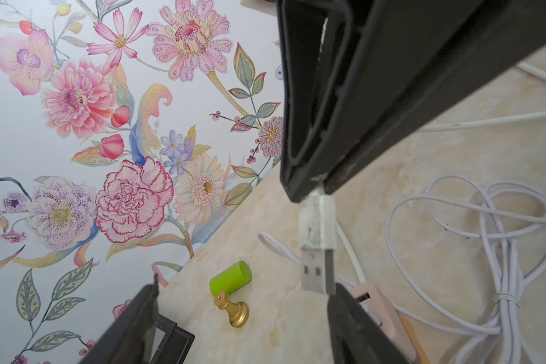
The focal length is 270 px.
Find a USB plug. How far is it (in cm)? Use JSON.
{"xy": [316, 246], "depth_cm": 8.4}
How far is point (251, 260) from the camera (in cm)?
41.8
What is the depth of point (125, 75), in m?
0.48
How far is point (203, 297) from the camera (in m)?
0.43
